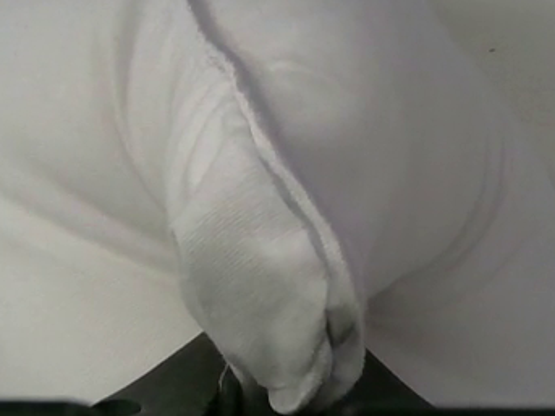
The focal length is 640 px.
* **range to the point at (549, 34):** 13.4 in.
* **the point at (364, 379) depth value:** 3.4 in.
* **the point at (364, 377) distance from viewpoint:** 3.4 in.
* **camera depth of the point at (538, 44):** 13.5 in.
* **camera-to-point at (536, 47) distance:** 13.5 in.
